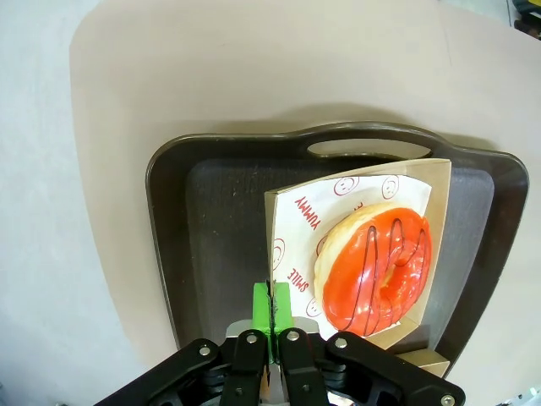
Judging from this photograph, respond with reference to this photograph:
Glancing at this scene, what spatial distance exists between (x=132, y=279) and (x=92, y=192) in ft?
0.274

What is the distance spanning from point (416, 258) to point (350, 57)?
0.438 ft

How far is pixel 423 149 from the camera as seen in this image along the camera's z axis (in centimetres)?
18.6

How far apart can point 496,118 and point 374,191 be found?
0.144 m

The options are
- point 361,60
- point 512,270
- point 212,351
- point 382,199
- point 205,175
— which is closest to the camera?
point 212,351

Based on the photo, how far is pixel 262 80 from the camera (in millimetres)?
186

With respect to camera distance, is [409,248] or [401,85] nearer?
[409,248]

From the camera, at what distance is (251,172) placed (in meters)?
0.207

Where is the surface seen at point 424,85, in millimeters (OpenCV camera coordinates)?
(108, -85, 184)

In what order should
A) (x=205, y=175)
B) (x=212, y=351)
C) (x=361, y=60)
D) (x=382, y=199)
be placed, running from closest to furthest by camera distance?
(x=212, y=351), (x=382, y=199), (x=361, y=60), (x=205, y=175)

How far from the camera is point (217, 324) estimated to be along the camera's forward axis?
26.0 cm

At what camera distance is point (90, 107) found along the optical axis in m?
0.189

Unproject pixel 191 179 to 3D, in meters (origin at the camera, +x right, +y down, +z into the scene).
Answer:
(-0.055, -0.019, 0.208)

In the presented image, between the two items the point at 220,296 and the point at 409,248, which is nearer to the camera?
the point at 409,248

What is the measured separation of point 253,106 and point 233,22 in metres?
0.059

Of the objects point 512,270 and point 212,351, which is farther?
point 512,270

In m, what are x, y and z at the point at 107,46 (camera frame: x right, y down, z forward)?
(-0.114, -0.113, 0.173)

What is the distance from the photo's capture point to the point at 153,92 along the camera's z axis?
0.187 metres

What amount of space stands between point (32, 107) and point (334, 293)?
262 mm

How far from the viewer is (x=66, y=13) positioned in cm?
16.0

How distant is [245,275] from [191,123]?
0.402ft

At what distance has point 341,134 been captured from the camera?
0.545ft

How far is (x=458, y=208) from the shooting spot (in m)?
0.216
